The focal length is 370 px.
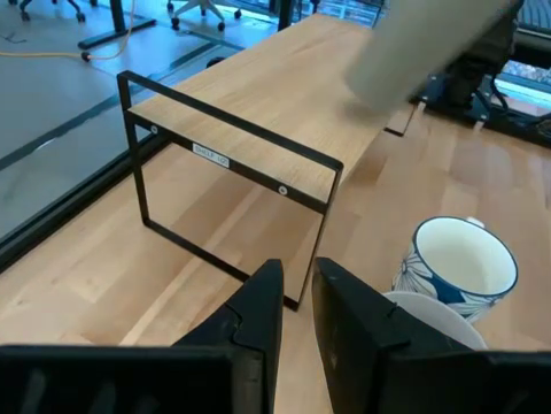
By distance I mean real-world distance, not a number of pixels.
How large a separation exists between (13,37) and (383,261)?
3135 millimetres

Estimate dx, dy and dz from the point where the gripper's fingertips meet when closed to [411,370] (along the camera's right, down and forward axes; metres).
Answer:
(0.011, 0.001, -0.060)

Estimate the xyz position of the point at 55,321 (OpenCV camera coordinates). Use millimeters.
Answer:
(-200, 104, 328)

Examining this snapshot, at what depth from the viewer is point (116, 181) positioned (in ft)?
1.528

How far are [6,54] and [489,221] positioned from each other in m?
2.936

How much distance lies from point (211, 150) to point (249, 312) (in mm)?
246

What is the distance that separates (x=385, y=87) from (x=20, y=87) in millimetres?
2450

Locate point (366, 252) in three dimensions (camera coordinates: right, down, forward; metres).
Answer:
(0.107, 0.053, 0.440)

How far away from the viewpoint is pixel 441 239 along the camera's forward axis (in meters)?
0.324

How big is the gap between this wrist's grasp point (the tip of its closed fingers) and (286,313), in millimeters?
271

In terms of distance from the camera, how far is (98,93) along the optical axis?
2168mm

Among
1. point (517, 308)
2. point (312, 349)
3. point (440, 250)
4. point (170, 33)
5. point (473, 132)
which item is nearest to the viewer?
point (440, 250)

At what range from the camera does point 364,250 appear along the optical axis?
17.36 inches

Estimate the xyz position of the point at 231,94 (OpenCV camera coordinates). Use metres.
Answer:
(-0.044, -0.111, 0.369)

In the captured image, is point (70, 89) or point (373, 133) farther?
point (70, 89)

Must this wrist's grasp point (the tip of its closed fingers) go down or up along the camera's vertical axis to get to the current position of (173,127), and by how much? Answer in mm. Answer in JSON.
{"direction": "up", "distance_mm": 89}

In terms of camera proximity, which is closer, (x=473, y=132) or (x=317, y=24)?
(x=317, y=24)

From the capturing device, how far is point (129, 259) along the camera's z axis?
0.388 m

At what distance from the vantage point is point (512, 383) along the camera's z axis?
0.115 feet

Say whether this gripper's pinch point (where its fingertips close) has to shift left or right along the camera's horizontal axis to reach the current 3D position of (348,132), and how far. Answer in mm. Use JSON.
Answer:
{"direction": "right", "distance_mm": 60}

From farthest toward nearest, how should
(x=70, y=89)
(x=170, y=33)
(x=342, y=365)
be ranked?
1. (x=170, y=33)
2. (x=70, y=89)
3. (x=342, y=365)

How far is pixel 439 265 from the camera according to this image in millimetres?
301

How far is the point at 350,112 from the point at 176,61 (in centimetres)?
253.5

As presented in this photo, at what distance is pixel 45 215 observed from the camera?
393mm

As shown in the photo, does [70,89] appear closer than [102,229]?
No

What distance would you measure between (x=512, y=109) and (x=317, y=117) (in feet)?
1.816

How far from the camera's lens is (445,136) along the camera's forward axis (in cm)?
65.7
